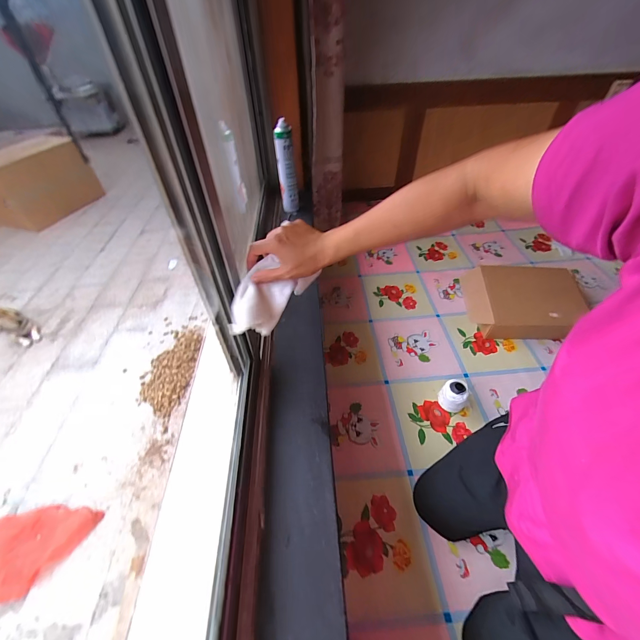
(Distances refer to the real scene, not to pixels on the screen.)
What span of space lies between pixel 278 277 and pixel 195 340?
1552 mm

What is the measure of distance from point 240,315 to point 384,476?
0.616 m

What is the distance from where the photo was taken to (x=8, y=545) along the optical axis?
1.135 metres

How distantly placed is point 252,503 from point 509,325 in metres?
0.988

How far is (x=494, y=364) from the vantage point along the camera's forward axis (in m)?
1.028

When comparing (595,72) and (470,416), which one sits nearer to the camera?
(470,416)

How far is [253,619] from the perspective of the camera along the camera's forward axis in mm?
422

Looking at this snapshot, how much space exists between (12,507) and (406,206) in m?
1.882

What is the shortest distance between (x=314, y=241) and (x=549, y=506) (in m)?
0.420

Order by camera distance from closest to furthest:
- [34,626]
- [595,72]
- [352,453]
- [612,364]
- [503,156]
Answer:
[612,364], [503,156], [352,453], [34,626], [595,72]

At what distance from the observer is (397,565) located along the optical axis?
2.229ft

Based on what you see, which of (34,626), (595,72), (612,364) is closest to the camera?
(612,364)

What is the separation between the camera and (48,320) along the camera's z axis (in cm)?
178.6

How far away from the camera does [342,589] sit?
0.450 m

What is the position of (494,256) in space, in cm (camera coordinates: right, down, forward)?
(79.6, -28.7, 139.0)

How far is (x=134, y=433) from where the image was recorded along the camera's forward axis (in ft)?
4.824

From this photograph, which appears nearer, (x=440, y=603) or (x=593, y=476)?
(x=593, y=476)

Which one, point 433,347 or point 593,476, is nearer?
point 593,476

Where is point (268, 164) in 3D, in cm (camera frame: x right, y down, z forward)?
(-18.6, -56.1, 110.5)

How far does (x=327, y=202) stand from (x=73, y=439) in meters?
1.701

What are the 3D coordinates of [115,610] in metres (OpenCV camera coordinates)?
(-0.715, 1.018, 1.068)

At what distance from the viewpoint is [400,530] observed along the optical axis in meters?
0.728

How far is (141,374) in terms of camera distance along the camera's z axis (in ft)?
5.655
